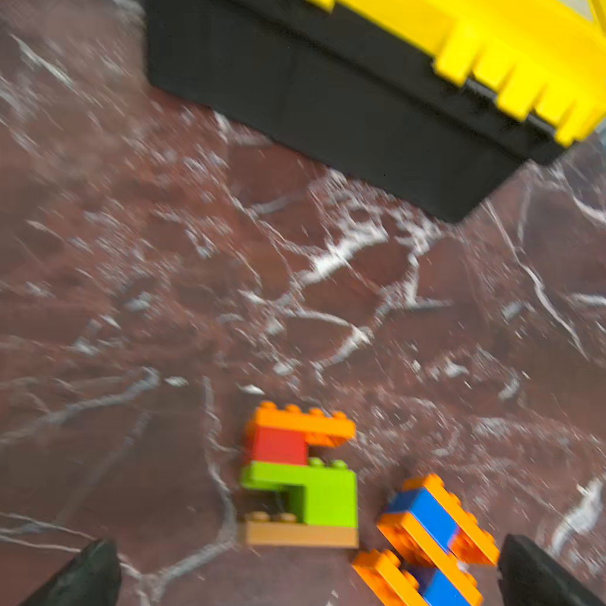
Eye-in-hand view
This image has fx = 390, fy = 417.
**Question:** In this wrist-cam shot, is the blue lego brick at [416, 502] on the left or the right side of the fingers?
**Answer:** Right

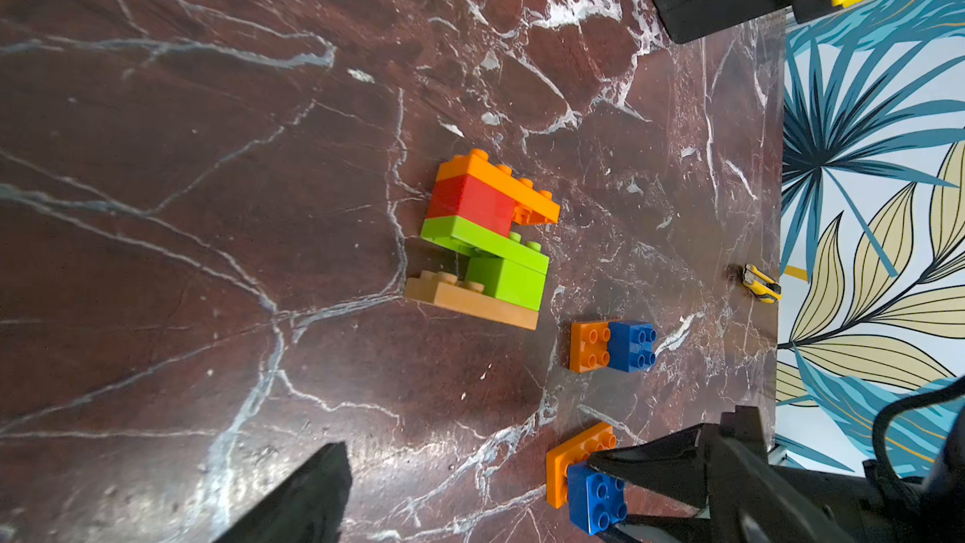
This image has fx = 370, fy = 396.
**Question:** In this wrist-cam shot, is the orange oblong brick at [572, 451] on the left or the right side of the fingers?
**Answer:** Right

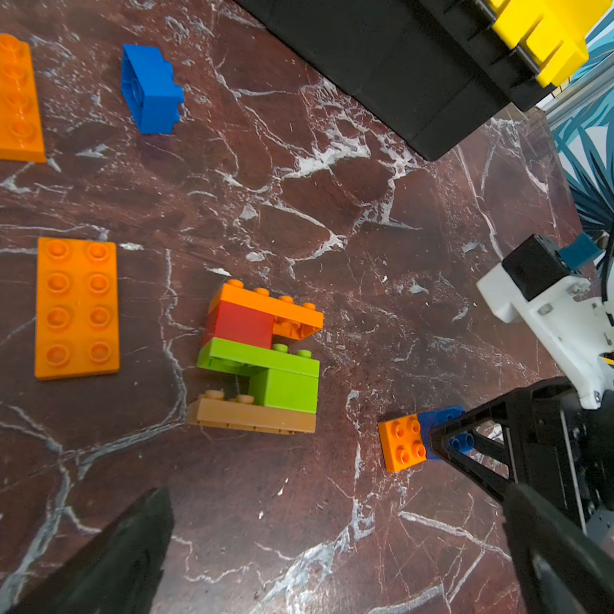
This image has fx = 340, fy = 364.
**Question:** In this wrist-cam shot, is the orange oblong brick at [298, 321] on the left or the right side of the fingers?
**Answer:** Left

